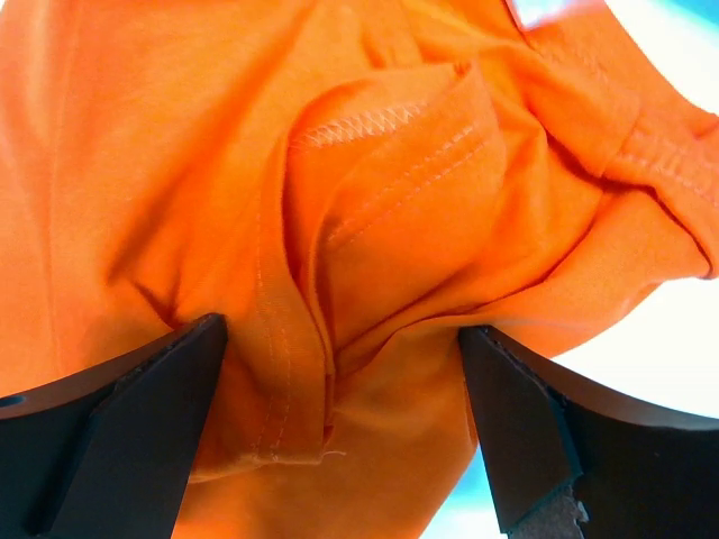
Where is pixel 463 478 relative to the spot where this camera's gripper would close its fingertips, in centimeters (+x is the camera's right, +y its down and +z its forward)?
(4.2, 5.4, 0.3)

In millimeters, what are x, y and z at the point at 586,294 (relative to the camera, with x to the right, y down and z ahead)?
(66, 5, 126)

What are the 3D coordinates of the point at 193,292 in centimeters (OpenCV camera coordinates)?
(-5.0, 0.5, 13.3)

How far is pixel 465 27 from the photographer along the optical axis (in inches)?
5.21

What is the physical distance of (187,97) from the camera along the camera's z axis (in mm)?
128

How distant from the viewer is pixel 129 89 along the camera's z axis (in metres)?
0.128

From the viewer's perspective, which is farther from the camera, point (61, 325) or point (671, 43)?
point (671, 43)

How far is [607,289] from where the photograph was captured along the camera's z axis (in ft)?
0.417

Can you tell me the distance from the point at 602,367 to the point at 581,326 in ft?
0.144

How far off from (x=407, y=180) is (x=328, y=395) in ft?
0.219

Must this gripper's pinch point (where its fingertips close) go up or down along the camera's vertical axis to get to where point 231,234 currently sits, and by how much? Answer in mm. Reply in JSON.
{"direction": "up", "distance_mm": 29}

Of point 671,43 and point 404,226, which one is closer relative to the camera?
point 404,226

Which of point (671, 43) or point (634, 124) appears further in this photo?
point (671, 43)

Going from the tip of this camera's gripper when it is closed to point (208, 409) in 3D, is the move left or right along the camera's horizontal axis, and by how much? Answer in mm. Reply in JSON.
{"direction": "left", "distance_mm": 40}

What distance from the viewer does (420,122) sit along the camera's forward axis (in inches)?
4.90

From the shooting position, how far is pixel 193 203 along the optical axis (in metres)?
0.134

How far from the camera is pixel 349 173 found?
0.124 meters

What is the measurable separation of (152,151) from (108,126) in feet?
0.050

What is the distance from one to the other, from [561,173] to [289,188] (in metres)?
0.084

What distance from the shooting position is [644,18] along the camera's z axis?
0.154 metres

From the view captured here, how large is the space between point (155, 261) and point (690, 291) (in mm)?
187

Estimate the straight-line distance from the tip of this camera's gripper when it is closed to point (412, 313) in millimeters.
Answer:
31

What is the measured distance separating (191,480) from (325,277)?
72 millimetres

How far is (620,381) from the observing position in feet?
0.532

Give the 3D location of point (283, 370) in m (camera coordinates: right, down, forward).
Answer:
(-0.022, 0.027, 0.128)
